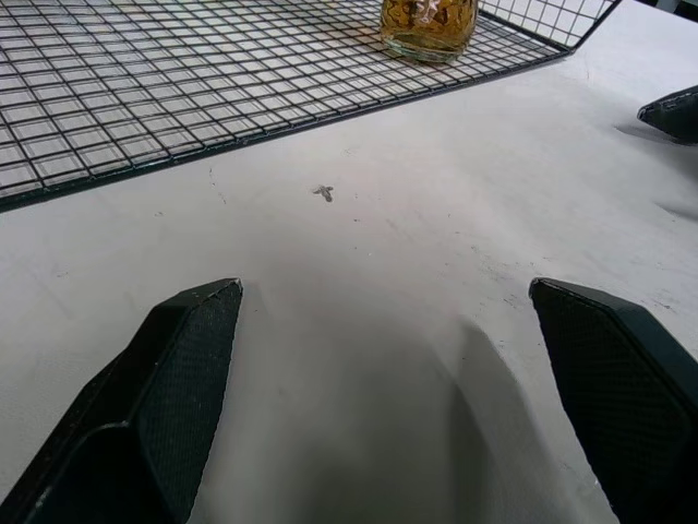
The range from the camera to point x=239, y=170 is 14.1 cm.
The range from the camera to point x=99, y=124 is 14.4 cm.
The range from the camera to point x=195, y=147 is 14.5 cm.
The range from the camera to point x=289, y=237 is 12.5 cm.
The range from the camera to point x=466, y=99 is 21.5 cm.
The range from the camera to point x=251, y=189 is 13.6 cm.
